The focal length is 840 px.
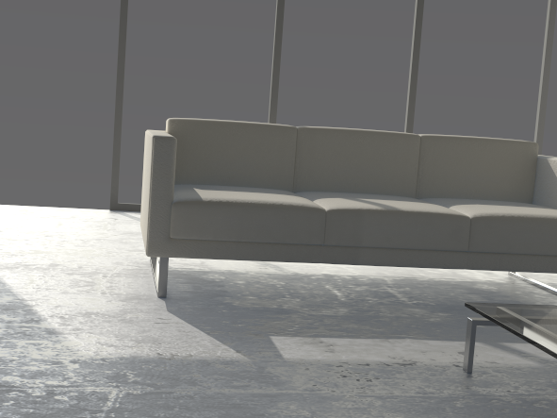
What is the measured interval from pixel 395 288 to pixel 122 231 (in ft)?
5.63

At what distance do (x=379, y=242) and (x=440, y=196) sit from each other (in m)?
0.78

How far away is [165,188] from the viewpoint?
9.83 ft

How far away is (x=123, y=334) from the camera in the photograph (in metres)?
2.52

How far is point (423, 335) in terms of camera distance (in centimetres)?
280

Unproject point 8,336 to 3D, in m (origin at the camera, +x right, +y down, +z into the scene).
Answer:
(-0.79, 0.37, 2.40)

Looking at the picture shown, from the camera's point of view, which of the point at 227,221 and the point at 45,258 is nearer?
the point at 227,221

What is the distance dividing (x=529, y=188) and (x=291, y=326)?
1646mm

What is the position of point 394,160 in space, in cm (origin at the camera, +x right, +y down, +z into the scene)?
(52, -22, 376)

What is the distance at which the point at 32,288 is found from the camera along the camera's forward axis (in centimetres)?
305

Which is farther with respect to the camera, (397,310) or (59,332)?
(397,310)

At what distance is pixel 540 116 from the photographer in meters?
5.97

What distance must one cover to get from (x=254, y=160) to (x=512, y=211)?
3.57 feet

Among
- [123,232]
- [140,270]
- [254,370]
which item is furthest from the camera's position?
[123,232]

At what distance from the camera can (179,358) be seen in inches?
91.7

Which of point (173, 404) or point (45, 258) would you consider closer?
point (173, 404)

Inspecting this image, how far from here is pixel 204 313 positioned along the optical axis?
9.40 ft

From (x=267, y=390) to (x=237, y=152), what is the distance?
65.7 inches

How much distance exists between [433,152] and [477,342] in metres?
1.23

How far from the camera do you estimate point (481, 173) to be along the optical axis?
3845mm

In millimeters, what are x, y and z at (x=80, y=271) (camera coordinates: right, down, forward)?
(-818, 257, 3423)

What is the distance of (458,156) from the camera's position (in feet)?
12.5

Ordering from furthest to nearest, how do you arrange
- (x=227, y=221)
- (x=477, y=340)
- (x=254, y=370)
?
(x=227, y=221)
(x=477, y=340)
(x=254, y=370)
